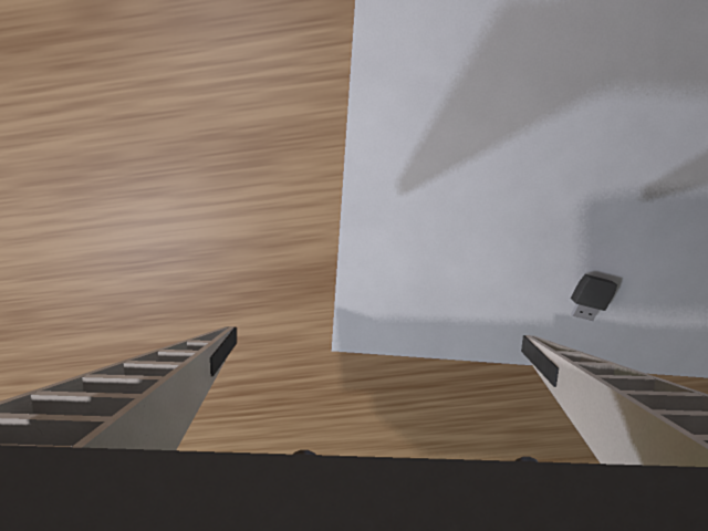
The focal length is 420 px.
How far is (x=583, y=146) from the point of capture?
22.9 cm

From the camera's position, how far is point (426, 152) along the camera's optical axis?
23.1 centimetres

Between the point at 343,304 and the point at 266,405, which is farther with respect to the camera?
the point at 266,405

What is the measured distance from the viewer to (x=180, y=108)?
22.4 centimetres

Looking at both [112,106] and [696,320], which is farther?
[696,320]

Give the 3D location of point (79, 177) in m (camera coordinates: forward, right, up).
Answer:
(0.238, -0.157, 0.050)

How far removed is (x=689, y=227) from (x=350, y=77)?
215 mm

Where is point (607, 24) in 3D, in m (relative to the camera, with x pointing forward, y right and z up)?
(0.207, 0.126, 0.119)

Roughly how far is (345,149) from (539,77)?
4.20 inches

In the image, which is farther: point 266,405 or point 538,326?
point 266,405

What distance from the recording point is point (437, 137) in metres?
0.228

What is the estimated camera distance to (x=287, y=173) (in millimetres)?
236

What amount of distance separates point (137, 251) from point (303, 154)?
11.9 cm

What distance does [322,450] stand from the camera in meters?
0.315

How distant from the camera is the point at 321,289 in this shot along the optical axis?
0.865 ft

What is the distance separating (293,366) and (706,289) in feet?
0.879

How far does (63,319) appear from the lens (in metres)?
0.274
